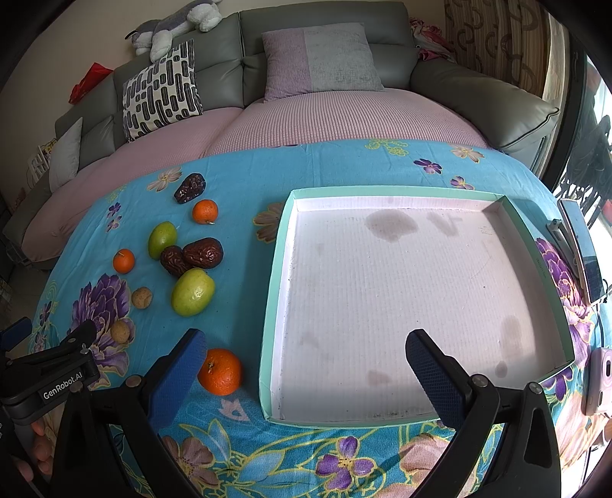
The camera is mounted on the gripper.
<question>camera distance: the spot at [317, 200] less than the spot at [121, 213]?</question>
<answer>yes</answer>
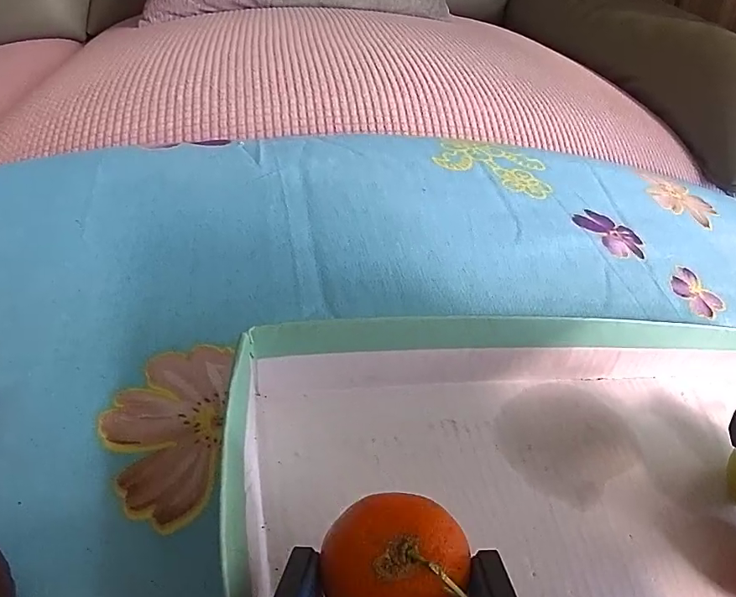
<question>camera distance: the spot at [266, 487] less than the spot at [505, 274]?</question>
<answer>yes</answer>
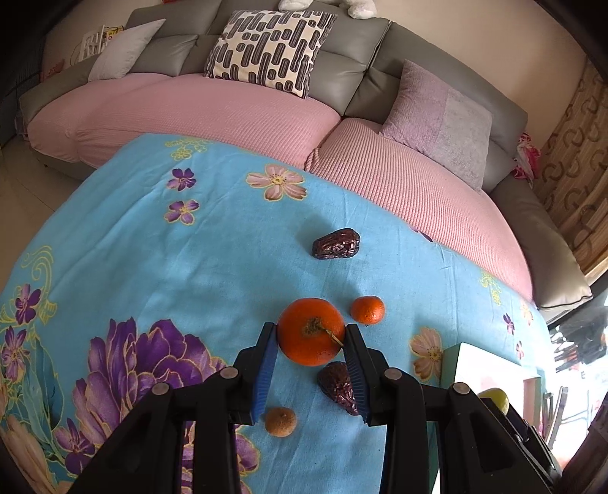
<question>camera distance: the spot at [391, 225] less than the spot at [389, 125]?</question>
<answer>yes</answer>
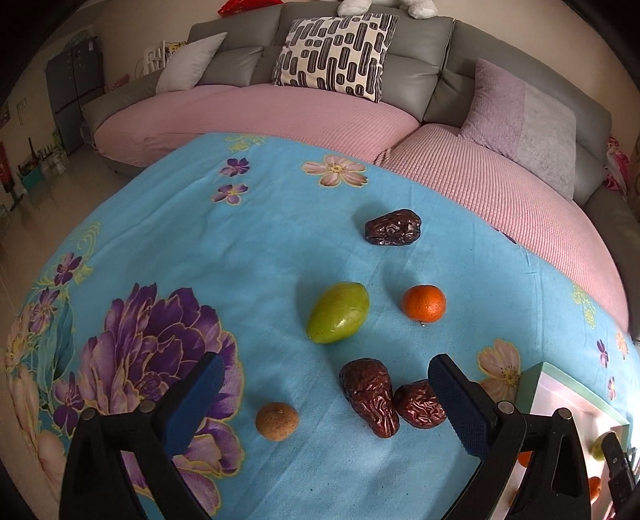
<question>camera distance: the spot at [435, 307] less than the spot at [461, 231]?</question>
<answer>yes</answer>
